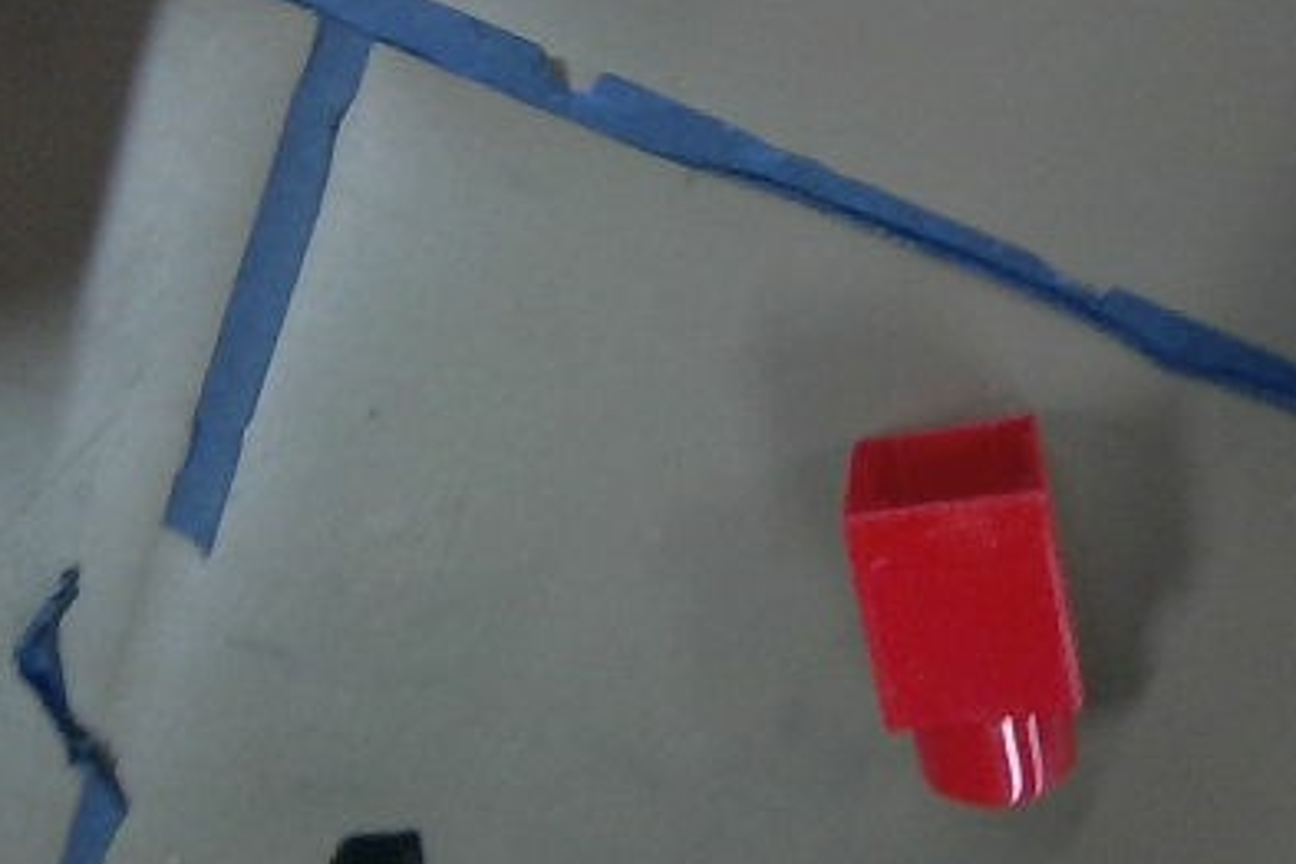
How much is the width of the red block? A rough figure will do.
=> 3 centimetres
Let me know the depth of the red block. A rough figure will do.
=> 23 centimetres
Longest side of the red block — how long? A rough figure will do.
=> 6 centimetres
